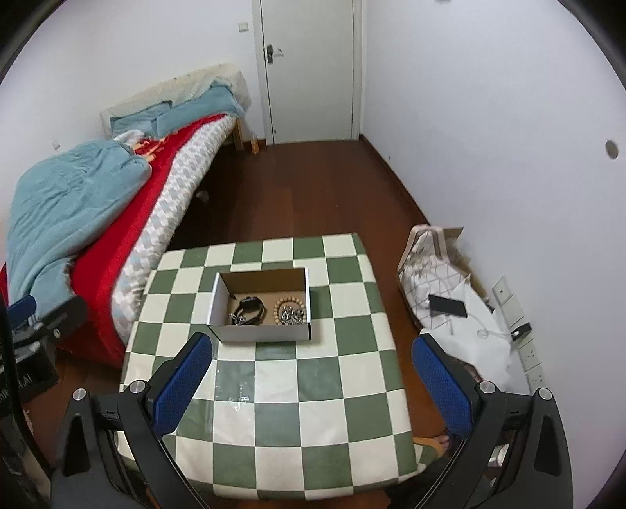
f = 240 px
[request] Looking at this photo, what's the depth of pixel (197, 371)? (in millimeters)
[reply] About 91 millimetres.
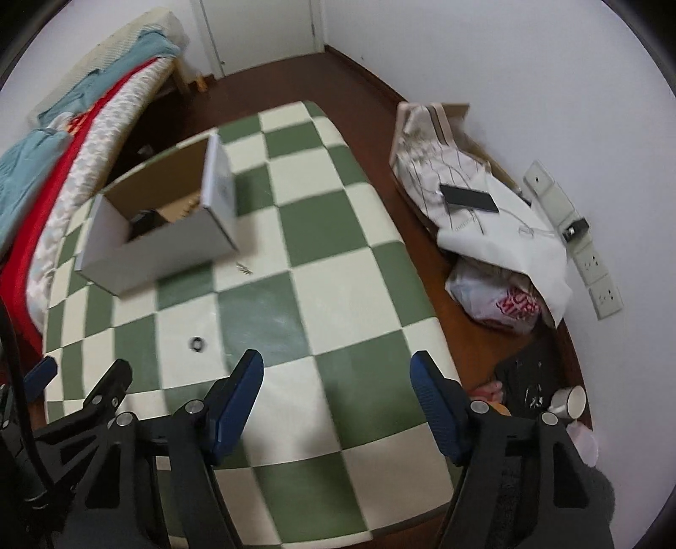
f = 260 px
[request] Looking at this photo, what's the depth of pixel (286, 390)? (in millimeters)
[reply] About 195 millimetres.
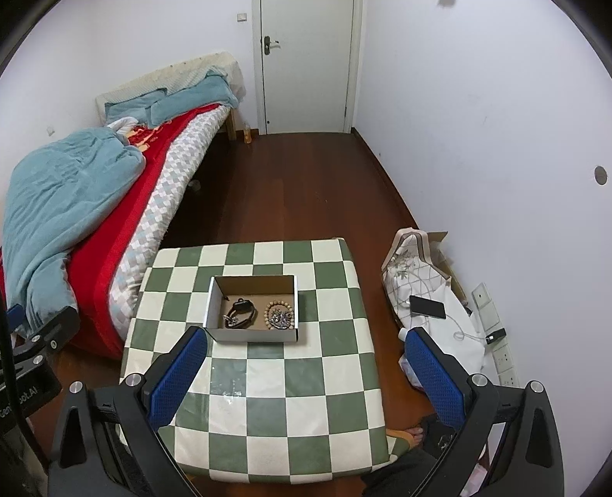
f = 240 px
[request] Looking at this photo, what's the depth of pixel (344, 63)? (in millimeters)
[reply] About 1703 millimetres.
